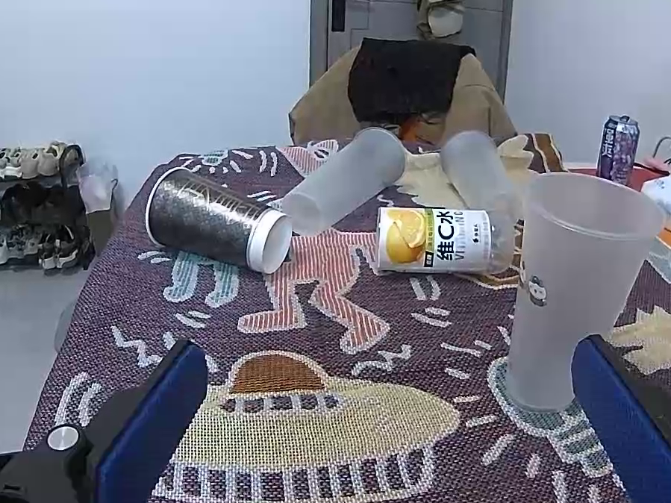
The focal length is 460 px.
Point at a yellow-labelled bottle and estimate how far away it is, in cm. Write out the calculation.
Location: (440, 239)
Edge pixels: (444, 272), (445, 208)
Size in pixels = √((445 - 444)² + (272 - 208)²) = 64 px
Real size ≈ 5.9 cm
Depth = focal length × real size / size in pixels = 460 × 5.9 / 64 = 42.4 cm
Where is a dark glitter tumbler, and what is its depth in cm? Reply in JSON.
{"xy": [216, 221], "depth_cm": 40.8}
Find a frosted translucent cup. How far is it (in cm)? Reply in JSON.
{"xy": [575, 292], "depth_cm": 23.2}
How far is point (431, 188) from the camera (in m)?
0.65
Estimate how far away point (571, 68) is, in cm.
155.2
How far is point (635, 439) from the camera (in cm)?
7.5
